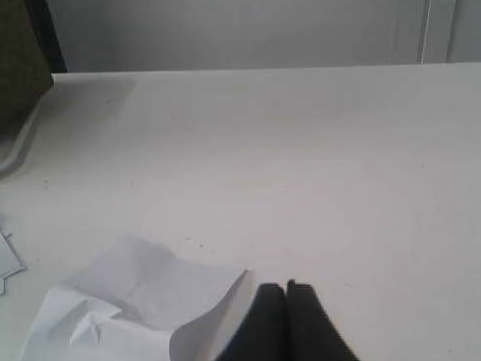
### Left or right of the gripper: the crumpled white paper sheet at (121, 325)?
The answer is left.

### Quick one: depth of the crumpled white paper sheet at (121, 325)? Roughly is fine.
Somewhere near 30cm.

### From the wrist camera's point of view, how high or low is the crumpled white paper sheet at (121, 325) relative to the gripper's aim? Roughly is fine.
11cm down relative to the gripper axis.

